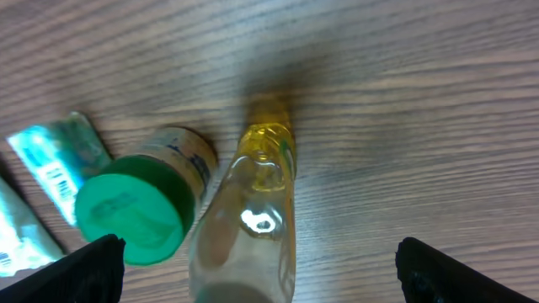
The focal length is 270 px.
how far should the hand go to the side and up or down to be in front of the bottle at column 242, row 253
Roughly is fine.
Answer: 9 millimeters to the left and 2 millimeters down, roughly.
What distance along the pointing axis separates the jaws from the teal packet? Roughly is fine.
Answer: 98 millimeters along the approach axis.
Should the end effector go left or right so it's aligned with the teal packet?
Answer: Left, judging by the image.
